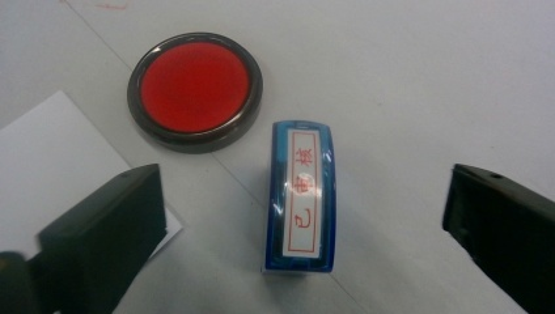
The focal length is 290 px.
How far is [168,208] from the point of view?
135mm

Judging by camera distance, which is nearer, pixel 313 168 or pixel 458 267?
pixel 313 168

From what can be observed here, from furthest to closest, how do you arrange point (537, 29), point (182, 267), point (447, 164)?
point (537, 29) > point (447, 164) > point (182, 267)

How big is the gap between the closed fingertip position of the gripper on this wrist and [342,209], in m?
0.040

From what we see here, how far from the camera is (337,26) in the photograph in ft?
0.597

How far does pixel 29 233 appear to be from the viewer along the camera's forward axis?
129 mm

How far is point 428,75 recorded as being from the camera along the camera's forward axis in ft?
0.560

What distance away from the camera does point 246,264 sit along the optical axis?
0.419 feet

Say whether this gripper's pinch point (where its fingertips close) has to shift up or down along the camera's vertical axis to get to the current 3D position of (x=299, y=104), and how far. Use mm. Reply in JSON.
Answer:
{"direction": "up", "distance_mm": 36}

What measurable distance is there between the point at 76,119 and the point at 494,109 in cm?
23.3

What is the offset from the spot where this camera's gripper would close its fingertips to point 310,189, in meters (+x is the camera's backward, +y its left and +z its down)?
(0.027, -0.001, 0.003)

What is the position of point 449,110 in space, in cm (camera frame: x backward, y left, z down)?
(-16.2, -9.9, -2.6)

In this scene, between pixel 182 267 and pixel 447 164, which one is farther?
pixel 447 164

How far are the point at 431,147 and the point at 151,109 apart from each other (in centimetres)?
14.7

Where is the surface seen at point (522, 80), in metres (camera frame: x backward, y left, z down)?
(-0.172, -0.149, -0.046)

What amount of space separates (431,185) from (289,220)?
9.8 cm

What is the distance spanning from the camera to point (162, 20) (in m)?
0.178

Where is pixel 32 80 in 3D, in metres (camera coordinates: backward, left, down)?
(-0.159, 0.138, -0.043)

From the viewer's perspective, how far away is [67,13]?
177 mm

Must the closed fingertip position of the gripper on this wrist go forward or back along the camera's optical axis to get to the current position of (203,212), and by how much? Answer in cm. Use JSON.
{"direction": "forward", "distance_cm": 2.3}

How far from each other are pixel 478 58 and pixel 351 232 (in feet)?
0.459

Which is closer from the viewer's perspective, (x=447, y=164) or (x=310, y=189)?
(x=310, y=189)

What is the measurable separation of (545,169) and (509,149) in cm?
1.9

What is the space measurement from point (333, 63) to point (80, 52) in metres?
0.150

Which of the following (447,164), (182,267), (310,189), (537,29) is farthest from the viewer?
(537,29)

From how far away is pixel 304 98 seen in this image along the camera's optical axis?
16.1 centimetres

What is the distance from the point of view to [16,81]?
158 millimetres
